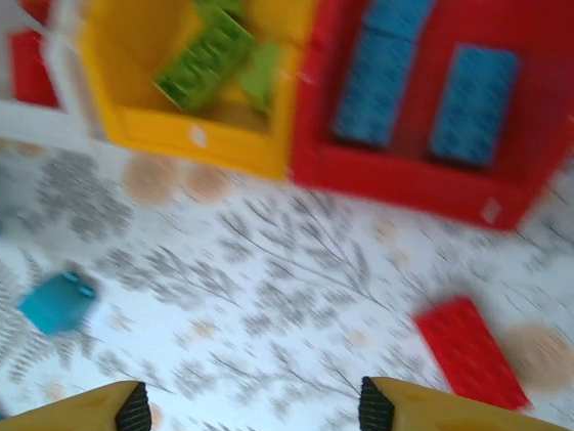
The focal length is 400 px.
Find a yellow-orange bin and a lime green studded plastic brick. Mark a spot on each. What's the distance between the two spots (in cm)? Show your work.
Yellow-orange bin: at (129, 40), depth ≈ 23.4 cm
Lime green studded plastic brick: at (190, 81), depth ≈ 25.4 cm
Offset in the image plane ≈ 3.7 cm
Depth offset = 25.4 - 23.4 = 2.0 cm
Distance = √(offset in the image plane² + depth offset²) = √(3.7² + 2.0²) = 4.2 cm
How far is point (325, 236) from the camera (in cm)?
25.1
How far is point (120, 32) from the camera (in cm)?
22.5
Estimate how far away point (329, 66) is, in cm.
19.0
